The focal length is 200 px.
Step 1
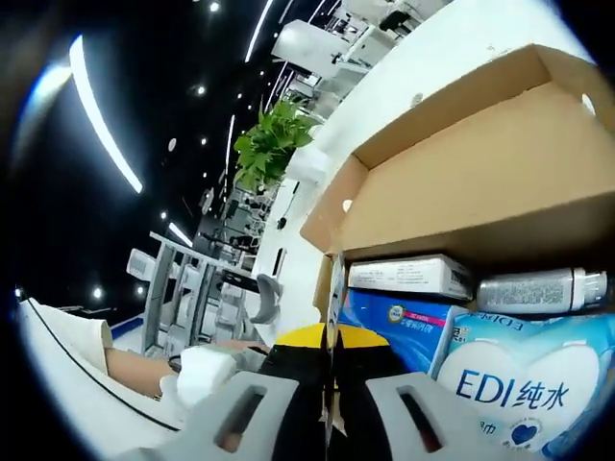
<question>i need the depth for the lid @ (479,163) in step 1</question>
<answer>11 cm.</answer>
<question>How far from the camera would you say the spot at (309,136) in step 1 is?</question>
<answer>61 cm.</answer>
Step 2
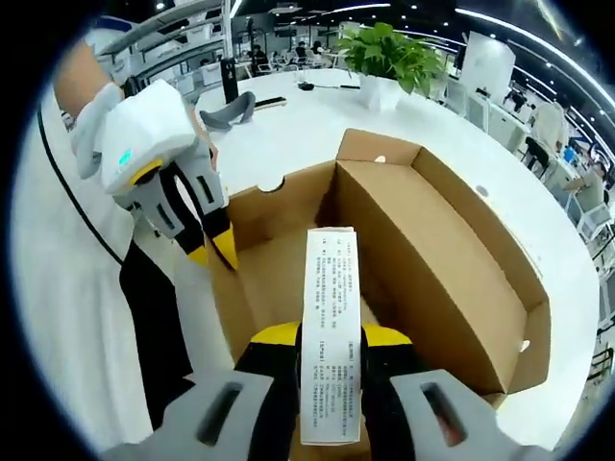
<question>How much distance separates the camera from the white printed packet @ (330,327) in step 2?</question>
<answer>9 cm.</answer>
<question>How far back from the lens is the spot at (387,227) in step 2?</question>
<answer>17 cm.</answer>
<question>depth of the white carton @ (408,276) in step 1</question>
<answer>15 cm.</answer>
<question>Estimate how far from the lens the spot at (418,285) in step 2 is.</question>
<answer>16 cm.</answer>
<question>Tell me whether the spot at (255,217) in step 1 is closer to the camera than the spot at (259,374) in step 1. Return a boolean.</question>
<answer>False</answer>
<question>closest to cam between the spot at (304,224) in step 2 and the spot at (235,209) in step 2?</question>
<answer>The spot at (235,209) in step 2.</answer>
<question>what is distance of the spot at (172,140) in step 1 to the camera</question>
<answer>229 cm.</answer>
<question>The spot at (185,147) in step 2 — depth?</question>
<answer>11 cm.</answer>
